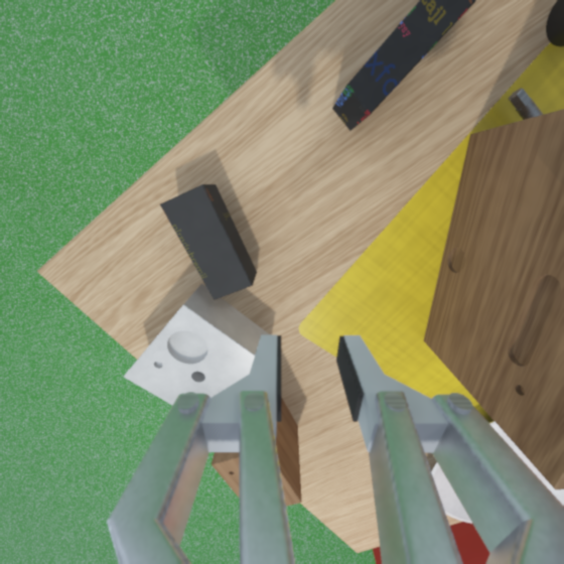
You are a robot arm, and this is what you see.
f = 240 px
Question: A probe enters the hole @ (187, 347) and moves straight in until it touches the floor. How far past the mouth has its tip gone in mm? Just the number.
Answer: 5

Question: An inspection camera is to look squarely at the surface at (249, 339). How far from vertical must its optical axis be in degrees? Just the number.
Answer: 90

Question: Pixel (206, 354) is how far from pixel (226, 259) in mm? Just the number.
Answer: 88

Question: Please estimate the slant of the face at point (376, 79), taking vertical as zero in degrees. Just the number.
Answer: 90

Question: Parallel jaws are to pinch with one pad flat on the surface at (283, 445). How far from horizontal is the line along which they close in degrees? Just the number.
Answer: 0

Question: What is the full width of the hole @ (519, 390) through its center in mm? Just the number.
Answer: 6

